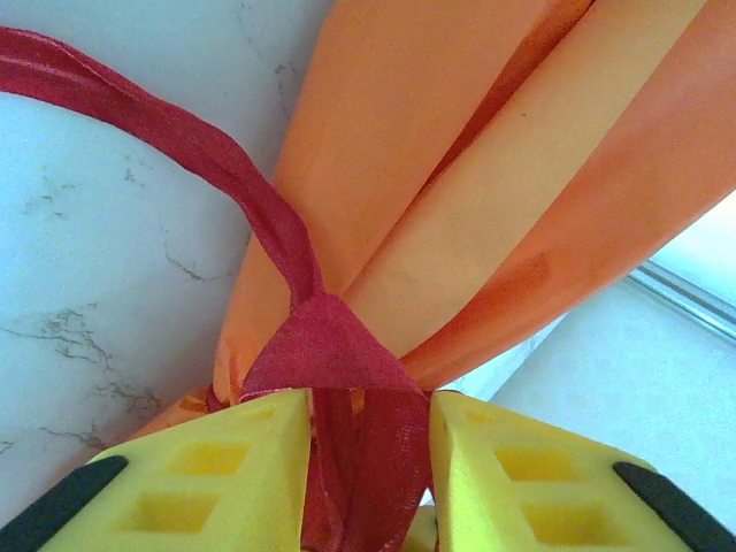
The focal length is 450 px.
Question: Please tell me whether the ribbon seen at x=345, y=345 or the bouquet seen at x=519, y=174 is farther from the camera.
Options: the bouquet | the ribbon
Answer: the bouquet

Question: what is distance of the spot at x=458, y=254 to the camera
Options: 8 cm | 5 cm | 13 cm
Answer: 13 cm

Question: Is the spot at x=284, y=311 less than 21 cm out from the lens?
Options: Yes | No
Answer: Yes

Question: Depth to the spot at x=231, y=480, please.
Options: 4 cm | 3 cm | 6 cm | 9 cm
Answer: 6 cm

